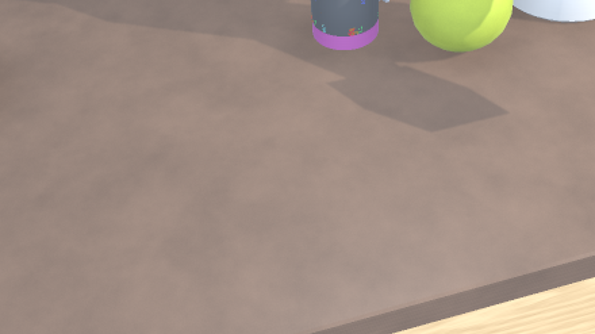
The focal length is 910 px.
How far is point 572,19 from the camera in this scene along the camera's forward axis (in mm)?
792

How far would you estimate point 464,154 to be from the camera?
69.5cm

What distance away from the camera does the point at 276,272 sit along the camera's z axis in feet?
2.054

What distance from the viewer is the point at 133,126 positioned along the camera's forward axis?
0.740 metres
